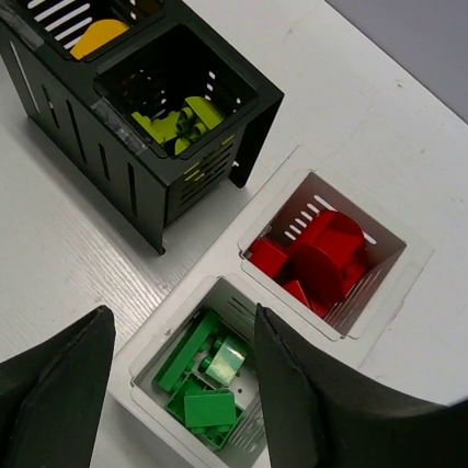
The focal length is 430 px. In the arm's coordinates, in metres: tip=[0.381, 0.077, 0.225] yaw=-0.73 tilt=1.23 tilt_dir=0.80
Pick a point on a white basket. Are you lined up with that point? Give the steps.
White basket: pixel (225, 284)
Spot straight below the gripper: (163, 367)
Gap right in the picture ≈ 0.030 m
Gap up in the picture ≈ 0.040 m
Picture right, in the arm's axes = (cos(yaw), sin(yaw)) = (cos(-0.73), sin(-0.73)) = (0.745, -0.667)
Picture up, in the arm's axes = (-sin(yaw), cos(yaw)) = (0.667, 0.745)
Move = gap right · picture right + gap up · picture up = 0.030 · (0.745, -0.667) + 0.040 · (0.667, 0.745) = (0.049, 0.010) m
New position = tip + move = (0.381, 0.077) + (0.049, 0.010) = (0.430, 0.087) m
Distance to move = √(0.049² + 0.010²) = 0.050 m
Lined up (within 0.02 m)? 0.050 ≥ 0.02, so no
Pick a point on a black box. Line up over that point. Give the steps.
Black box: pixel (171, 59)
Spot straight below the gripper: (163, 367)
Gap right in the picture ≈ -0.006 m
Gap up in the picture ≈ 0.218 m
Picture right, in the arm's axes = (cos(yaw), sin(yaw)) = (cos(-0.73), sin(-0.73)) = (0.745, -0.667)
Picture up, in the arm's axes = (-sin(yaw), cos(yaw)) = (0.667, 0.745)
Move = gap right · picture right + gap up · picture up = -0.006 · (0.745, -0.667) + 0.218 · (0.667, 0.745) = (0.141, 0.166) m
New position = tip + move = (0.381, 0.077) + (0.141, 0.166) = (0.522, 0.243) m
Distance to move = √(0.141² + 0.166²) = 0.218 m
Lined up to begin with (within 0.02 m)? 0.218 ≥ 0.02, so no
